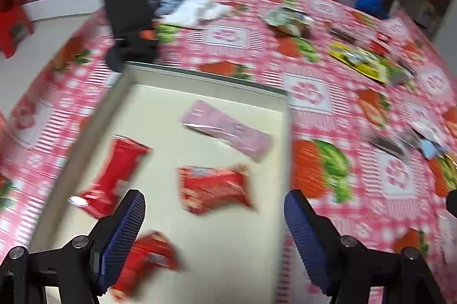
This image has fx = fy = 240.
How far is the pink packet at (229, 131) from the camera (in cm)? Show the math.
Real size ≈ 9.9 cm
Edge pixels: (188, 111), (268, 151)
Size in pixels = √((268 − 188)² + (151 − 111)²) = 89 px
Distance = focal length × real size ÷ size in pixels = 240 × 9.9 ÷ 89 = 26.7 cm
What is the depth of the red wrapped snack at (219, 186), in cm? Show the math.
Real size ≈ 6.3 cm
Edge pixels: (178, 192), (248, 183)
Size in pixels = √((248 − 178)² + (192 − 183)²) = 71 px
Distance = focal length × real size ÷ size in pixels = 240 × 6.3 ÷ 71 = 21.3 cm
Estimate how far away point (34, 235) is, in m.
0.15
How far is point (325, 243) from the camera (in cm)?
7.2
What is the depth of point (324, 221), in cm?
8.4
